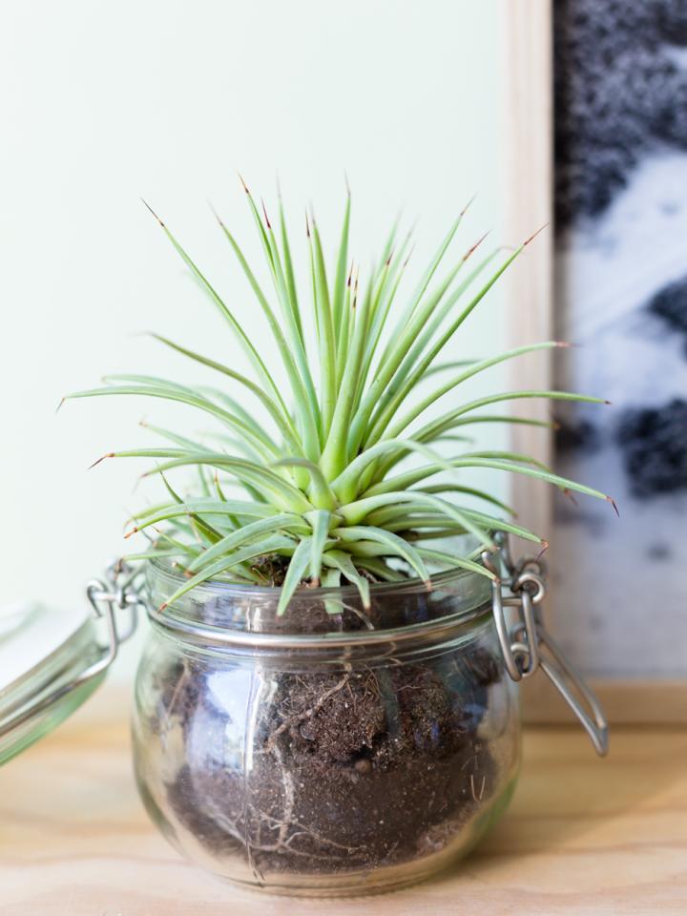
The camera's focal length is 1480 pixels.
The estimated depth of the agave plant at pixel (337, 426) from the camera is 0.388 m.
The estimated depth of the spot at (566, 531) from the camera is 0.499 m.
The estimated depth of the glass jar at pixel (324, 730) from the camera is 0.377 m.
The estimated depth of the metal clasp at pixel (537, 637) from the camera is 0.422 m.
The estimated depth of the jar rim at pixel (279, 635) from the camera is 0.381 m.
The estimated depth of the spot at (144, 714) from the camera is 0.413 m.
